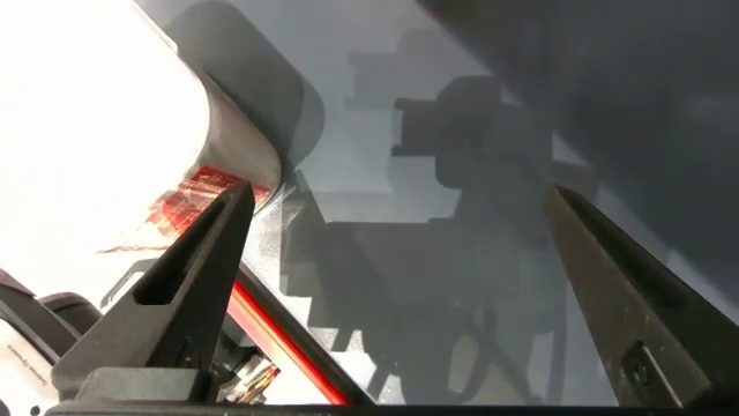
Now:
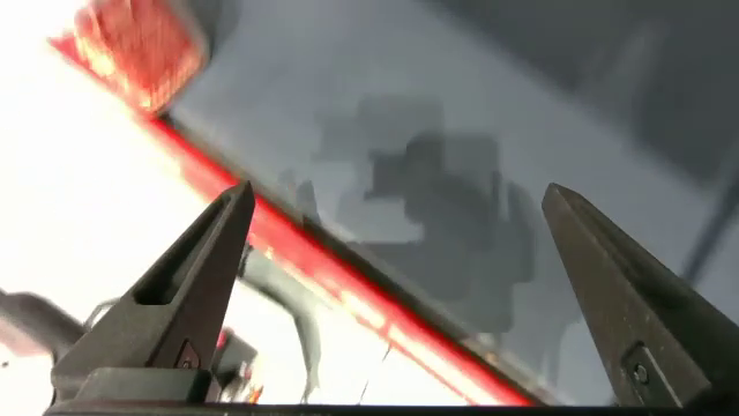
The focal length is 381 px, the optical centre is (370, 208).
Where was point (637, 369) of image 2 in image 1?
on the gripper
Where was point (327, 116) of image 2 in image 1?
[419, 288]
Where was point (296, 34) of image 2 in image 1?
[394, 172]
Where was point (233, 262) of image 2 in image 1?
on the gripper
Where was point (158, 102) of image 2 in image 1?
hidden
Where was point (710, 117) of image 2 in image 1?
out of view
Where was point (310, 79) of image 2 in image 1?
[404, 236]
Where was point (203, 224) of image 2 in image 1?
on the gripper
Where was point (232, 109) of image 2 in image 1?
[305, 261]
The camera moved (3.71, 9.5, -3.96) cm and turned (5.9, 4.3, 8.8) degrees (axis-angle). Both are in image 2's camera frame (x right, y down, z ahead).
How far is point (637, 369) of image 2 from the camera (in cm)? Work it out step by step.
Match in image 1: it moves with the camera, so can't triangulate
Estimated depth ~ 7.9 cm
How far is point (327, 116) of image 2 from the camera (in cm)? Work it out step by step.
Match in image 1: (419, 288)
Lens distortion: small
With the camera's turn undone = (419, 288) rotated by (-5.9, -4.3, -8.8) degrees = (406, 323)
Shift in y = 323 - 116 = 207 px
Pixels from centre = 323 - 208 = 115 px
Depth = (focal length * move down - pixels from centre * move ahead) / shift = (381 * 9.5 - 115 * (-3.96)) / 207 = (3619.5 - (-455.4)) / 207 = 4074.9 / 207 = 19.7 cm
